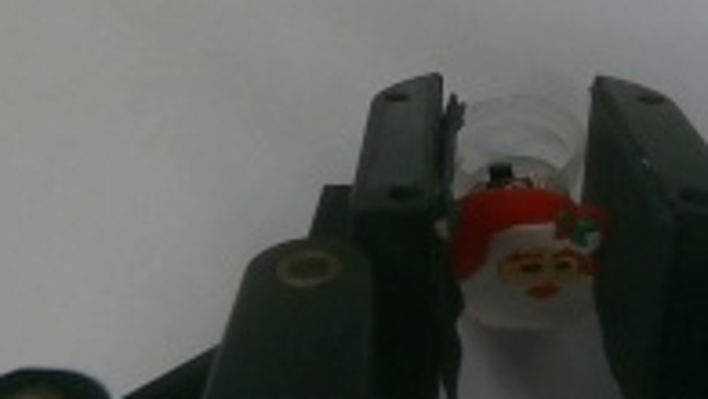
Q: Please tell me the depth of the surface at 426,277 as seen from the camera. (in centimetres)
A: 7.5 centimetres
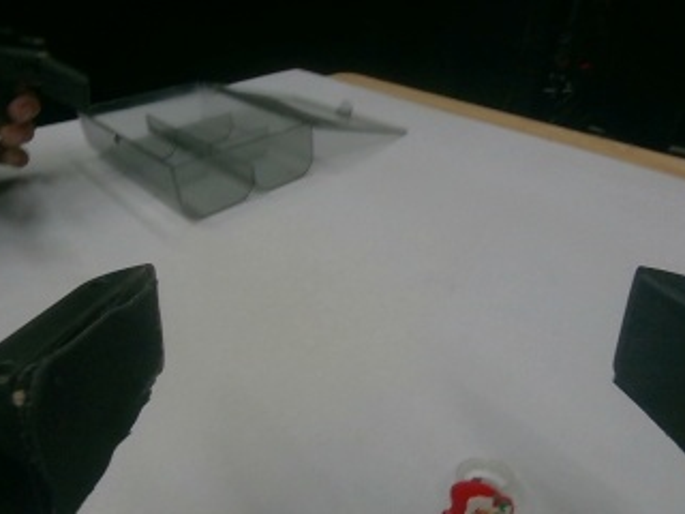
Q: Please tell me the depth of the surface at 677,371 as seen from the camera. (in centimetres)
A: 7.6 centimetres
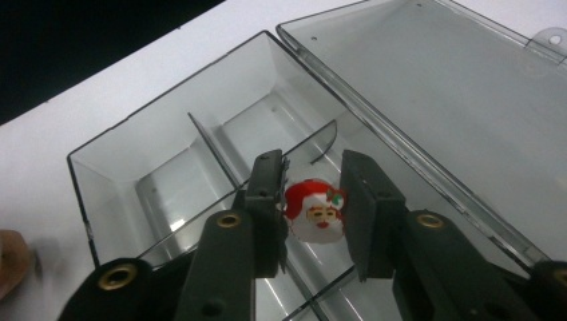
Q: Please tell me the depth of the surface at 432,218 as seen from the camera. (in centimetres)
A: 6.9 centimetres
